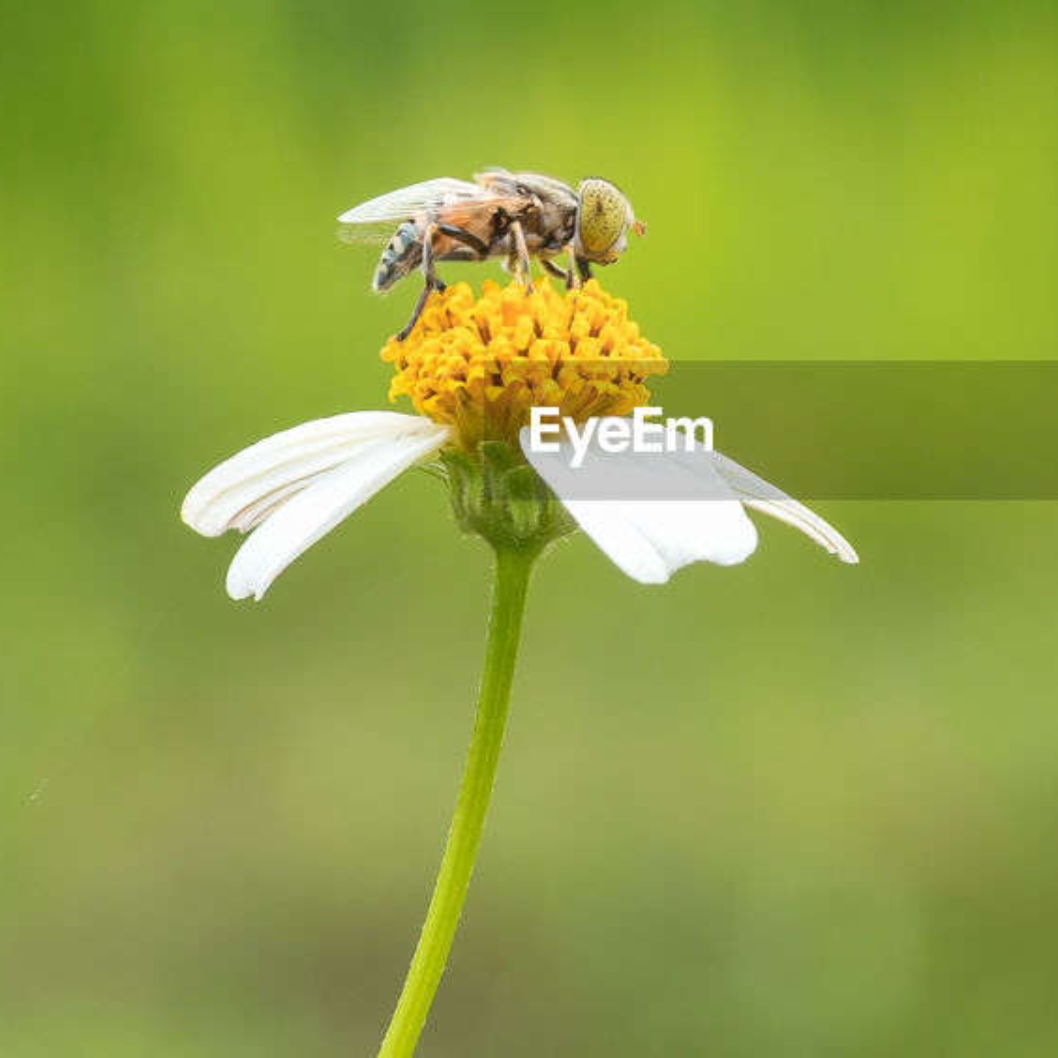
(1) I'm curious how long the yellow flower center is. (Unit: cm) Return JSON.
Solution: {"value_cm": 1.0}
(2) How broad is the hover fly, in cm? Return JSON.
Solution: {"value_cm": 0.4}
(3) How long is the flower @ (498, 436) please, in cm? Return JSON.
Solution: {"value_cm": 2.2}
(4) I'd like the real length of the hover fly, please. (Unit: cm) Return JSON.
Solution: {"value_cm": 1.1}
